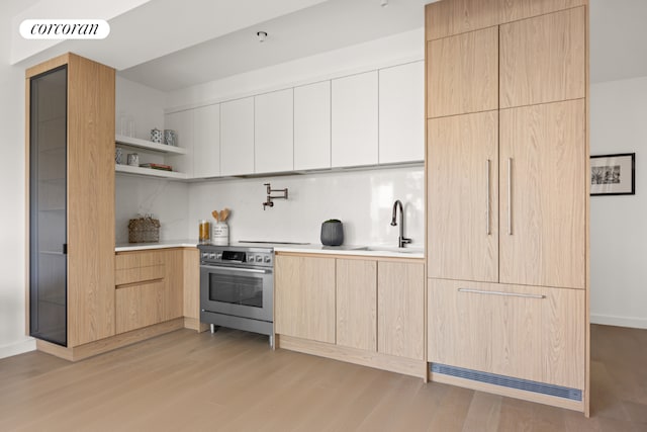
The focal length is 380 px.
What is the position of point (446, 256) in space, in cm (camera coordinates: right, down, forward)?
(80, 26, 246)

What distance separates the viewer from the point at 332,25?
9.55 ft

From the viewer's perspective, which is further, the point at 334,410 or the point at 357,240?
the point at 357,240

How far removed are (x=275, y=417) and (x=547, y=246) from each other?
1.83m

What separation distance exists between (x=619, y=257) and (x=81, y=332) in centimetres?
506

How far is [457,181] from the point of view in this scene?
7.97 ft

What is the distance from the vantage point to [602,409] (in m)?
2.17

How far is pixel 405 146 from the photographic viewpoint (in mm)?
2996

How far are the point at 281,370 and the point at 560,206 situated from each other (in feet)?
6.95

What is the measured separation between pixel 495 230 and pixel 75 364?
3.15 meters

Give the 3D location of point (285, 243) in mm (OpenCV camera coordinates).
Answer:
(-385, 277, 3826)

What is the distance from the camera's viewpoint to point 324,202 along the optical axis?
12.1 feet

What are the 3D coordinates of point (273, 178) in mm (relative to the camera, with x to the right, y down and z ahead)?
(-527, -394, 3961)

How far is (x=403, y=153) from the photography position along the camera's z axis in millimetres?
3004

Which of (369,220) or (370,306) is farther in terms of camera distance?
(369,220)

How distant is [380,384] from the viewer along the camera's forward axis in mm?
2502

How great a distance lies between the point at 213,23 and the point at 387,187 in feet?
6.12

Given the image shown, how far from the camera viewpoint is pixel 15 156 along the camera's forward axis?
10.1 feet

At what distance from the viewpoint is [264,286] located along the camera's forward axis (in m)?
3.24

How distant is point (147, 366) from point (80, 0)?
261 centimetres

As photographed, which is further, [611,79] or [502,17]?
[611,79]

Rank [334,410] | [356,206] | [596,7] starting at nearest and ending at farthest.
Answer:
[334,410] → [596,7] → [356,206]

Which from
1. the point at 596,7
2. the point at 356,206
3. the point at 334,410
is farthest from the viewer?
the point at 356,206
